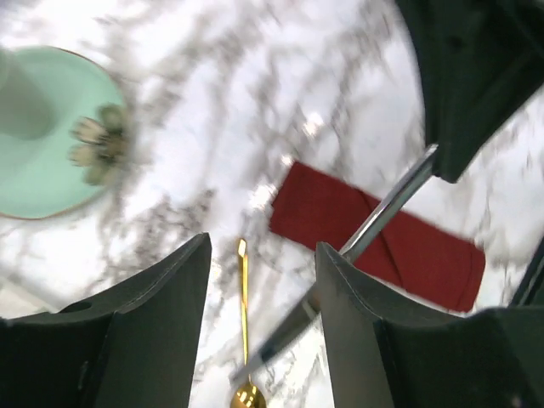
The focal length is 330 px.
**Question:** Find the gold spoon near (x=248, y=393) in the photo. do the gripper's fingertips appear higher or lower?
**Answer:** Higher.

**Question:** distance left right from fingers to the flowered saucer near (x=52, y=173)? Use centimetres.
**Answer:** 24.5 cm to the left.

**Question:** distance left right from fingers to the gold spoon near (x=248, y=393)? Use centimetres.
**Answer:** 2.2 cm to the left.

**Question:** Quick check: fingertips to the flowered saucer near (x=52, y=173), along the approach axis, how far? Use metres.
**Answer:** 0.188 m.

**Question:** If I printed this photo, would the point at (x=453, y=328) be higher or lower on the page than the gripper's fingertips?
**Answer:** Lower.

